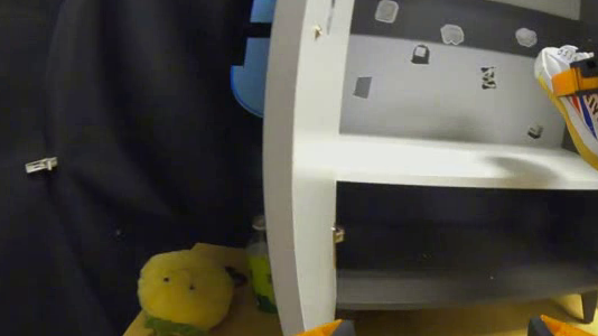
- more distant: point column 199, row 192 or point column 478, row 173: point column 199, row 192
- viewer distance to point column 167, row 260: 57 centimetres
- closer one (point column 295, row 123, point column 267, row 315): point column 295, row 123
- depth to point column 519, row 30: 56 centimetres
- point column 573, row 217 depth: 53 centimetres
